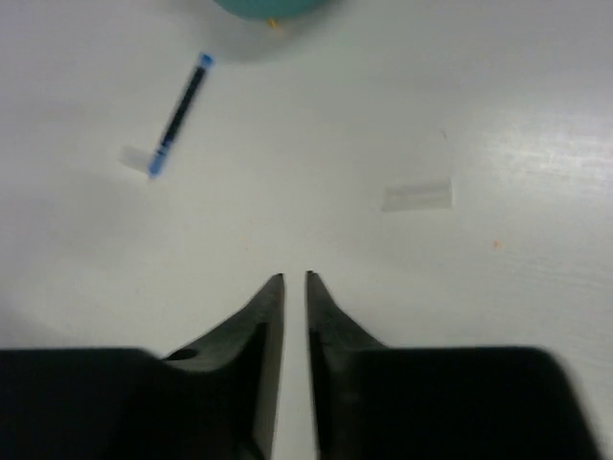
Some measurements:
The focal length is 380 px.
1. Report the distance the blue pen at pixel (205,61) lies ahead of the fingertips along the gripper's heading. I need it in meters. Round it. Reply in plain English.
Estimated 0.24 metres.
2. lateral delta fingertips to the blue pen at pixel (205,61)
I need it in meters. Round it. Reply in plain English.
Looks like 0.08 metres to the left.
